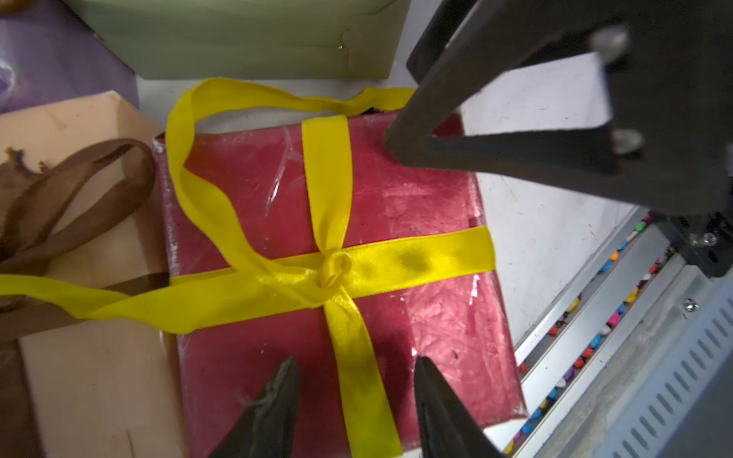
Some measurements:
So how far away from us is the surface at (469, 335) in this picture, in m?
0.107 m

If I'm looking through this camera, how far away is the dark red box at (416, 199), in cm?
11.1 cm

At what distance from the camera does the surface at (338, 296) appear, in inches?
4.0 in

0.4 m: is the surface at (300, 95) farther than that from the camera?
no

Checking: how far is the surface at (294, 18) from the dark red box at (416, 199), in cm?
11.2 cm

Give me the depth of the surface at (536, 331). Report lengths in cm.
19.4 cm

